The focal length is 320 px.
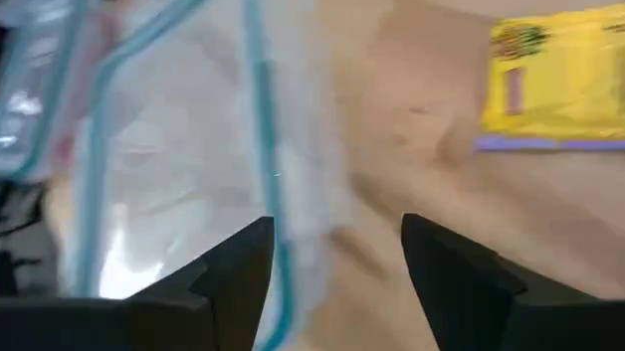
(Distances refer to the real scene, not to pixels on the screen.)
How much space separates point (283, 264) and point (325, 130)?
9.7 cm

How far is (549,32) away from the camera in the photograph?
0.16m

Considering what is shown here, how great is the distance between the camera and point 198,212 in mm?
280

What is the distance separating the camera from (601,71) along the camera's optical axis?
14.2 cm

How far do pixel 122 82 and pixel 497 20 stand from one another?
16.12 inches

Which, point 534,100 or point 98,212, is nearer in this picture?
point 534,100

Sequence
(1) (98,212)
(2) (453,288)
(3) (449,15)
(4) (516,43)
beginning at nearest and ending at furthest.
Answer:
(2) (453,288) < (4) (516,43) < (3) (449,15) < (1) (98,212)

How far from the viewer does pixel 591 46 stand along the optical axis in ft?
0.48

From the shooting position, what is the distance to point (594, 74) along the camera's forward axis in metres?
0.14

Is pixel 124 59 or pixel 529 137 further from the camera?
pixel 124 59

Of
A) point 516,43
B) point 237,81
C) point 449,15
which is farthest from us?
point 237,81

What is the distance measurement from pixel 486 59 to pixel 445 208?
0.284ft

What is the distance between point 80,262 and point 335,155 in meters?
0.34

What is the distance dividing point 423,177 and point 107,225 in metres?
0.34

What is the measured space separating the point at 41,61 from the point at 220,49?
0.23 metres

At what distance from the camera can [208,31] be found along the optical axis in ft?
1.10

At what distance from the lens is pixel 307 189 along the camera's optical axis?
0.22 m

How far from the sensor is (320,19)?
25.2cm

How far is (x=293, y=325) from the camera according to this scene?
0.21 m

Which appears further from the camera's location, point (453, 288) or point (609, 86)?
point (609, 86)

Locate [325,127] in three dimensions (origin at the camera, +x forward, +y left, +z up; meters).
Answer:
(0.227, -0.009, 0.033)

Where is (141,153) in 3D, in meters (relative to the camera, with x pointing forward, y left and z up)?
(0.353, 0.187, 0.024)

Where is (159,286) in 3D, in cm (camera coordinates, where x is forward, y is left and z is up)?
(6.1, 2.9, -2.1)
